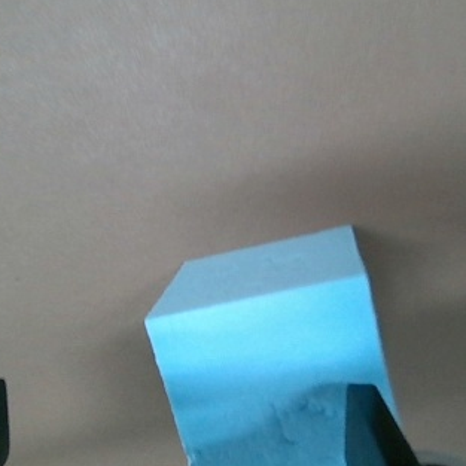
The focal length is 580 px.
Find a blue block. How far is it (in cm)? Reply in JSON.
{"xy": [261, 331], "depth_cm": 14.8}
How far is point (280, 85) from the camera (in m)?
0.203
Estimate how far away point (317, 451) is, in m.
0.150
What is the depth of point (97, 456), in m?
0.232
